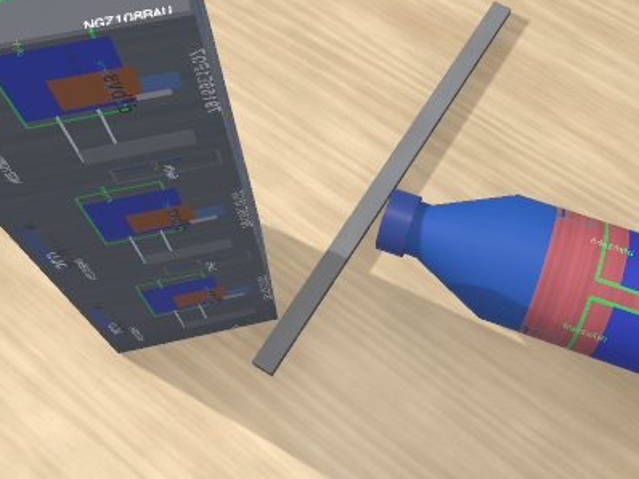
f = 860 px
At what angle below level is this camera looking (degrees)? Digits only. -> 67
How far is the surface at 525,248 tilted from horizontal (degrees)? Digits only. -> 10
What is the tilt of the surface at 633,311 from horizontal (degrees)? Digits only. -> 31
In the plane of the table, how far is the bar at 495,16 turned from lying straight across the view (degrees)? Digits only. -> 57
